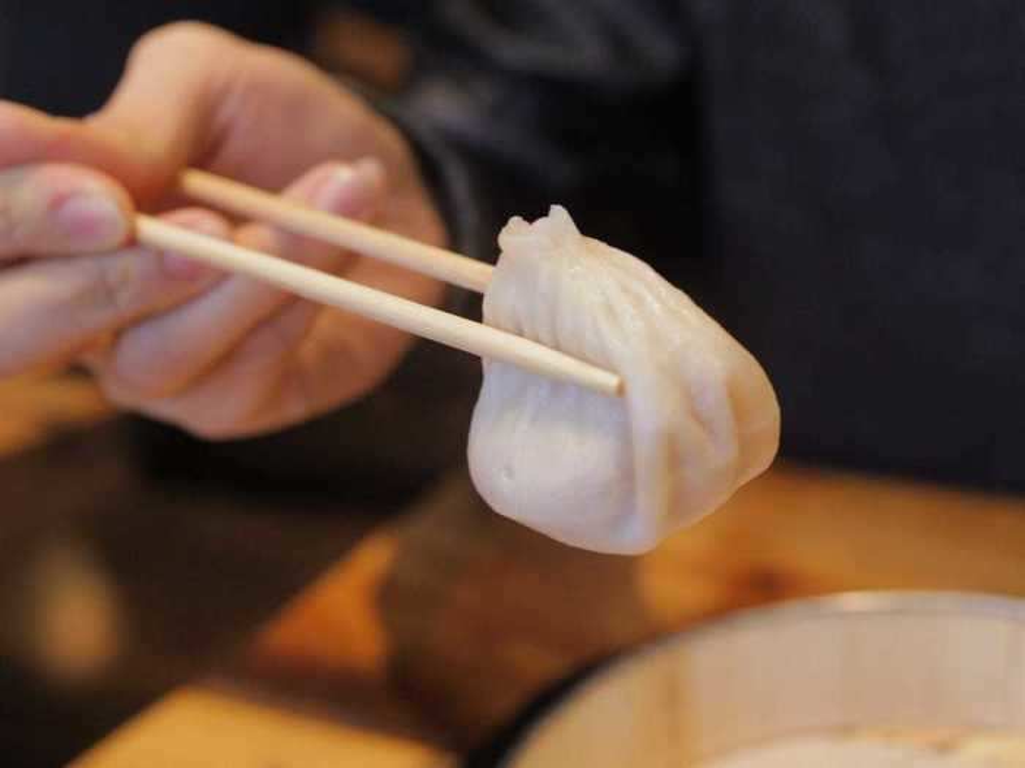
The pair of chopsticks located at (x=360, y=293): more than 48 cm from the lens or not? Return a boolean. false
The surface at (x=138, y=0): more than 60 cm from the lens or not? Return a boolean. false
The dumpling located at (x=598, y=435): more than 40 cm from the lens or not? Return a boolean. false
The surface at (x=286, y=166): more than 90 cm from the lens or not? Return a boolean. false
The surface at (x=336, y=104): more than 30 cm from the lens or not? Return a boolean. true
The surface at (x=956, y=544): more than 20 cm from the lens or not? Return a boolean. true
